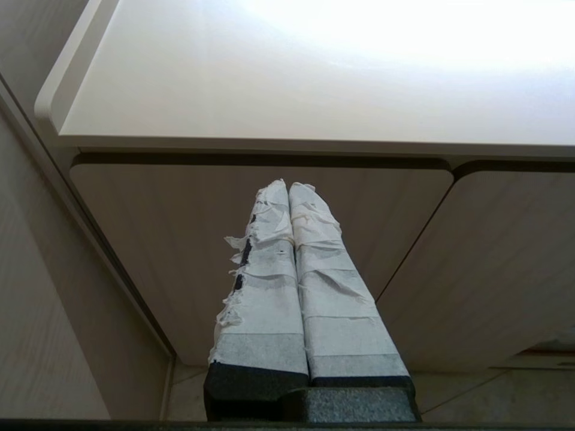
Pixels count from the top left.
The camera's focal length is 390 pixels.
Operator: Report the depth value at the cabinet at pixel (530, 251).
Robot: 555 mm.
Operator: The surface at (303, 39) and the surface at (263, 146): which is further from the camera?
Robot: The surface at (303, 39).
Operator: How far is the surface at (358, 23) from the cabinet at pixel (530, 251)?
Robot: 380 mm.
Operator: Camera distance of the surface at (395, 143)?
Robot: 384 mm.
